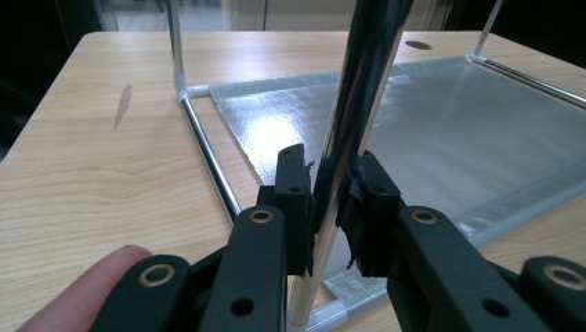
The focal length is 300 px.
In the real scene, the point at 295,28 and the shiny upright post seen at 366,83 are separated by 1.714 m, point to point.
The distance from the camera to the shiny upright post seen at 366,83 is 0.071 m.
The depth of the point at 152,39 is 0.452 m.
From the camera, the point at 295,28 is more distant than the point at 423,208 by 1.544 m.
